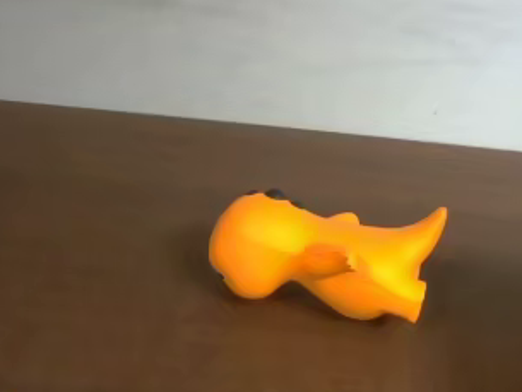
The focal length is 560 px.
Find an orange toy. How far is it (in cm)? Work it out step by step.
Pixel: (353, 262)
Opposite edges: (211, 243), (419, 265)
Size in pixels = √((419 − 211)² + (265 − 243)²) = 209 px
Real size ≈ 12.7 cm
Depth = focal length × real size ÷ size in pixels = 560 × 12.7 ÷ 209 = 34.0 cm
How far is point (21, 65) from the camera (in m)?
0.597
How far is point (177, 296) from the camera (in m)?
0.365
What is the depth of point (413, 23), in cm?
55.7
